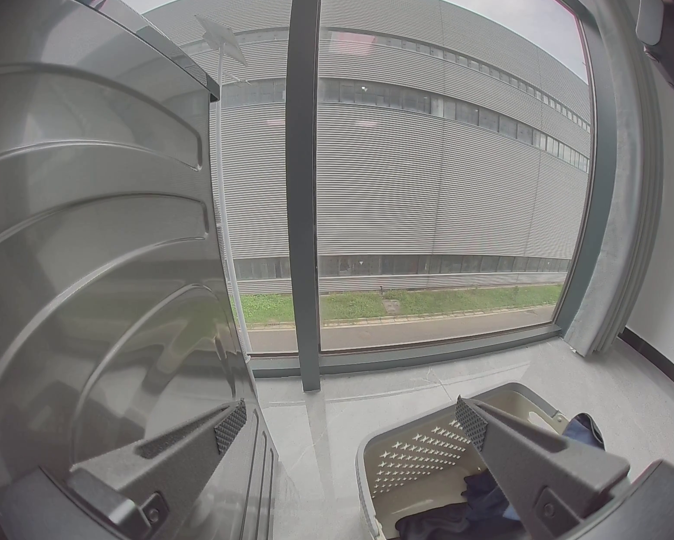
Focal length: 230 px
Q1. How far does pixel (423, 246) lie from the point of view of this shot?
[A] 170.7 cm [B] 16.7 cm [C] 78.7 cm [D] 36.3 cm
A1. [C]

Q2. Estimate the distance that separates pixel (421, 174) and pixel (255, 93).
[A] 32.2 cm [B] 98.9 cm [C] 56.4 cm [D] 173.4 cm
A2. [C]

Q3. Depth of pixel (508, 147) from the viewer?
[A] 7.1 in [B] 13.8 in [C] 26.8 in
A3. [C]

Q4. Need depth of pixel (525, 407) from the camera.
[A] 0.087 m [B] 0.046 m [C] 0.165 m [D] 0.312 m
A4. [D]

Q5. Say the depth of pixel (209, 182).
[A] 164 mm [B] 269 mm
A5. [B]

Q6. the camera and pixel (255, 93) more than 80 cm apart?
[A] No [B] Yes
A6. [A]

